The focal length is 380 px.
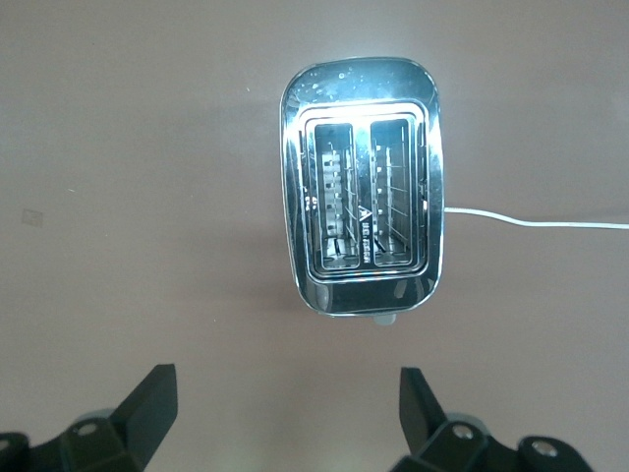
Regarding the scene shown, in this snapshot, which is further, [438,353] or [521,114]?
[438,353]

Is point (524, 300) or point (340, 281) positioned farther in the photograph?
point (524, 300)

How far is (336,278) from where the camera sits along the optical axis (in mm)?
382

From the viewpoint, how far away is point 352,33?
509mm

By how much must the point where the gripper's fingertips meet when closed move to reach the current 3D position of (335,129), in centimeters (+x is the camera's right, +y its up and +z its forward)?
(2.9, 16.3, 20.0)

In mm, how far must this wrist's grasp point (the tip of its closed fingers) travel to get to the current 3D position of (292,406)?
497

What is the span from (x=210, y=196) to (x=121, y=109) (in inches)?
6.65

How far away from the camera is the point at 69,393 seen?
603mm

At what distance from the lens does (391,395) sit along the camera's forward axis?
2.002 feet

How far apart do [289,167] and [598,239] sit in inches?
19.51

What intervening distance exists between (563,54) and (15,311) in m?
0.880

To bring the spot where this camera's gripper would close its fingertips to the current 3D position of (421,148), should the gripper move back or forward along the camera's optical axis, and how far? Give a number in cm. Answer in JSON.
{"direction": "forward", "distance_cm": 19.7}

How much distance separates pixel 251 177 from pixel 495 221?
363mm

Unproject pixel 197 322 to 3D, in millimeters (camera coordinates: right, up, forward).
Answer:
(-184, -130, 583)

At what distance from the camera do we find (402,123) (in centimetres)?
36.2

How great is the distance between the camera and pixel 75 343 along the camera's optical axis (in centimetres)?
58.7

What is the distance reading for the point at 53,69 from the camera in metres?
0.513

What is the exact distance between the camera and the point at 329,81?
0.347 metres

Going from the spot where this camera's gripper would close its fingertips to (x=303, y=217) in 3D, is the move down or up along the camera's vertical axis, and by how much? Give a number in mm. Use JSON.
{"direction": "up", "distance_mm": 79}

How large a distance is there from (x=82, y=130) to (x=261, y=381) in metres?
0.455

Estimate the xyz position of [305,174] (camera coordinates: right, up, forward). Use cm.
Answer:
(-1.1, 6.0, 36.1)

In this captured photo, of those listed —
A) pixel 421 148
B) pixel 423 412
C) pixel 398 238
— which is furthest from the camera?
pixel 398 238

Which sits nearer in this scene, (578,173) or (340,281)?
(340,281)

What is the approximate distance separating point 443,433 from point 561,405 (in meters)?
0.665

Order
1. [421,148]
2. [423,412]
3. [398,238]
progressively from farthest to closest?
[398,238] > [421,148] > [423,412]

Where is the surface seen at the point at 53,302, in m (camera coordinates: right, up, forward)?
(-0.401, -0.099, 0.573)

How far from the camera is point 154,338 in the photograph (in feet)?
1.927
